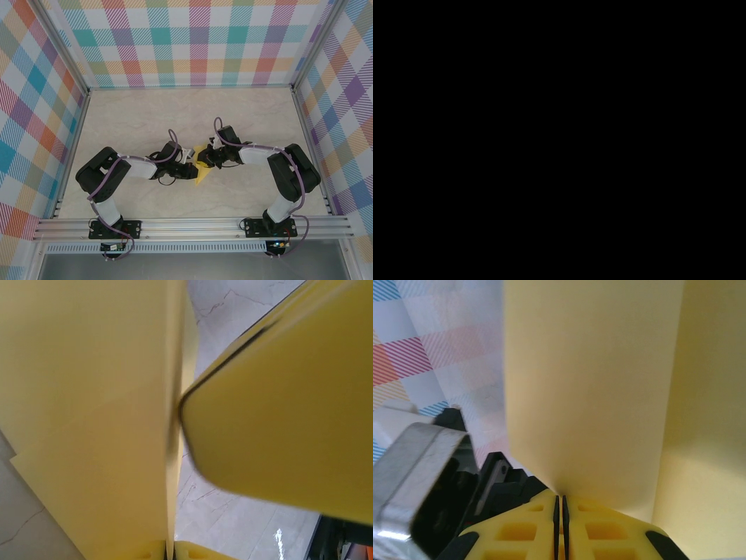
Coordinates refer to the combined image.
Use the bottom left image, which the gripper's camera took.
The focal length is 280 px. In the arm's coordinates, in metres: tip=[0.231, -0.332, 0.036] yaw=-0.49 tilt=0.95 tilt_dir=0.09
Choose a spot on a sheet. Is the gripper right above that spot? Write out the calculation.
Sheet: pixel (88, 421)
Going straight down, the gripper lands at: (140, 545)
Error right in the image: about -0.021 m
Error up in the image: about 0.044 m
Image right, in the arm's axes = (cos(yaw), sin(yaw)) = (cos(-0.49), sin(-0.49)) = (0.882, -0.471)
Image up, in the arm's axes = (-sin(yaw), cos(yaw)) = (0.471, 0.882)
Move = error right * image right + error up * image up = -0.021 * (0.882, -0.471) + 0.044 * (0.471, 0.882) = (0.002, 0.049) m
New position = tip + move = (0.231, -0.332) + (0.002, 0.049) = (0.233, -0.283) m
Length of the move = sqrt(0.002^2 + 0.049^2) = 0.049 m
Lined up (within 0.02 m)? 0.049 >= 0.02, so no
